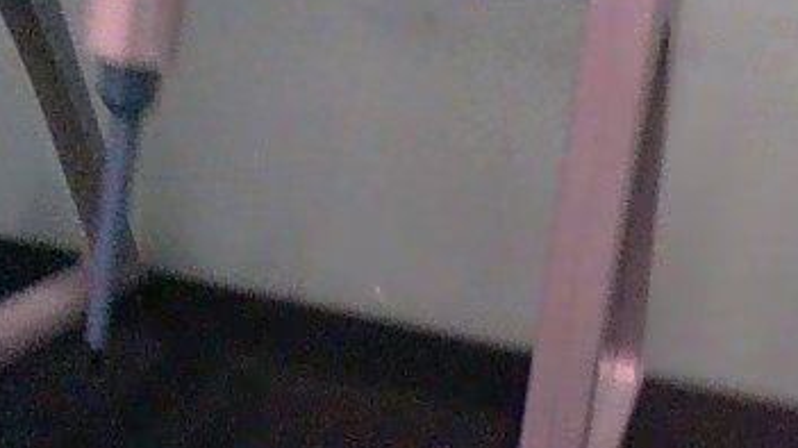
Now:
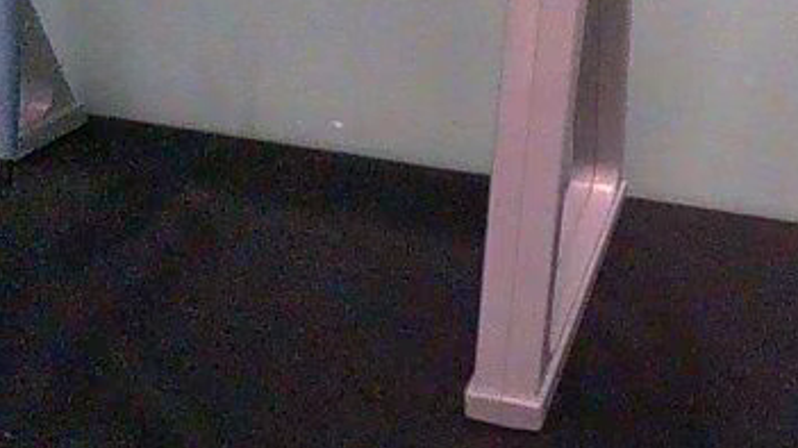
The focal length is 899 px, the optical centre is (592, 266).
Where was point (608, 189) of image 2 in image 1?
[628, 371]
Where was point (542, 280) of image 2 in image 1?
out of view
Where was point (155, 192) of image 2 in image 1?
[209, 354]
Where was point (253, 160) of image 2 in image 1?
[299, 323]
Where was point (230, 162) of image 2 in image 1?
[278, 325]
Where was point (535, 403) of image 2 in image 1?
out of view
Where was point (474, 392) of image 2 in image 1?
out of view
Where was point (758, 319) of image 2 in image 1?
out of view
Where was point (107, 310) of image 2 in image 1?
out of view
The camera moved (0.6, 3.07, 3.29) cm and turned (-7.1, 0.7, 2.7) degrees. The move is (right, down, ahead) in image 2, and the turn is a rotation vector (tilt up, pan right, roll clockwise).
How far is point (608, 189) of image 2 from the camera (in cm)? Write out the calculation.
Match in image 1: (628, 371)
Lens distortion: small
Corrected for the turn = (628, 371) rotated by (7.1, -0.7, -2.7) degrees = (619, 258)
Disparity in y = 258 - 189 = 69 px
Pixels from centre = 258 - 266 = -8 px
Depth = (focal length × move down - pixels from centre × move ahead) / disparity = (899 × 3.07 - (-8) × 3.29) / 69 = (2759.93 - (-26.32)) / 69 = 2786.25 / 69 = 40.4 cm
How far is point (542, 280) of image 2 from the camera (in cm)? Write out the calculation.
Match in image 1: out of view, so can't triangulate
Depth by eye ≈ 27.2 cm
